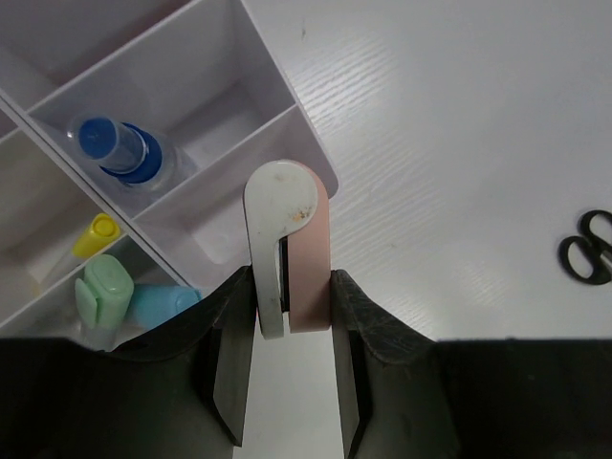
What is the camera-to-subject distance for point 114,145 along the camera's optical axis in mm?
123

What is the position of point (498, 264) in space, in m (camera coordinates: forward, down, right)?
(0.287, 0.023, 0.146)

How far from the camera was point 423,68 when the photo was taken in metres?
0.27

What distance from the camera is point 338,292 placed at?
4.66 inches

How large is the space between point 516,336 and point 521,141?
0.15m

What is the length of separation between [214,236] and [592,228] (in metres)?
0.29

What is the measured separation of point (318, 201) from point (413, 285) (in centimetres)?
17.3

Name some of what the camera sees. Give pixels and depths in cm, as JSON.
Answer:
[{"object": "pink-and-white eraser", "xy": [292, 251], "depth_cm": 13.0}, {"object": "blue marker", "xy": [164, 304], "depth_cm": 16.5}, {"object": "blue-capped tube", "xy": [120, 149], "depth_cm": 12.6}, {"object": "yellow-tipped pen", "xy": [97, 230], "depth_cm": 15.7}, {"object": "pale-green marker", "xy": [103, 294], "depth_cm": 15.6}]

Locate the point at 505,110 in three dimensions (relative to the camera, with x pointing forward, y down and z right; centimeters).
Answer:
(28.1, -9.4, 14.9)

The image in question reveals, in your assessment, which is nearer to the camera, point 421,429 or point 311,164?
point 421,429

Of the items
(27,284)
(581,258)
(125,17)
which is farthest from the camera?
(581,258)

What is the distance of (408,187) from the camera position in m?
0.27

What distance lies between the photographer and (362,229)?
0.889ft

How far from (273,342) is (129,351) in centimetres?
20.4

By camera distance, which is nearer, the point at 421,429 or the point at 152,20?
the point at 421,429

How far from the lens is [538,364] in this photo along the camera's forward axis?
0.03 metres

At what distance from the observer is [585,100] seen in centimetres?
29.0

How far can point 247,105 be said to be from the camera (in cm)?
24.9
